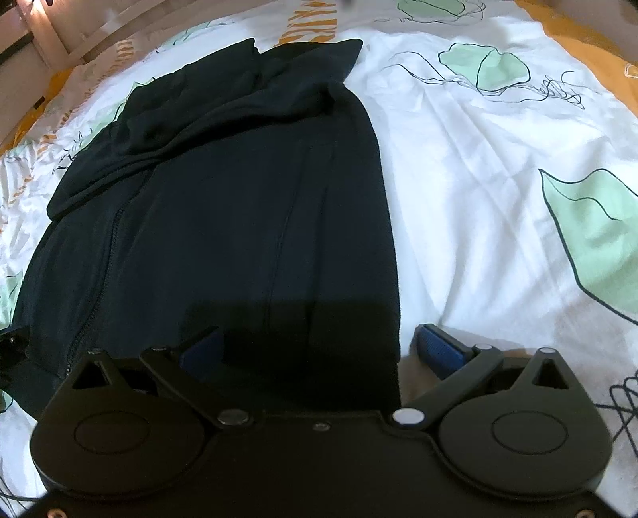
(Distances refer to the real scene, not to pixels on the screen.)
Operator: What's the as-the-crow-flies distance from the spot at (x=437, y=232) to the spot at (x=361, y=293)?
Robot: ~50 mm
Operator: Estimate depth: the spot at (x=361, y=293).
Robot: ~136 mm
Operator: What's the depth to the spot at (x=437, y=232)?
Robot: ~142 mm
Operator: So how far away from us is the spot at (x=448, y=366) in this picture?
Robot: ~90 mm
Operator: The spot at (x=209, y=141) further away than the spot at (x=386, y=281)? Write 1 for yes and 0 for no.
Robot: 1
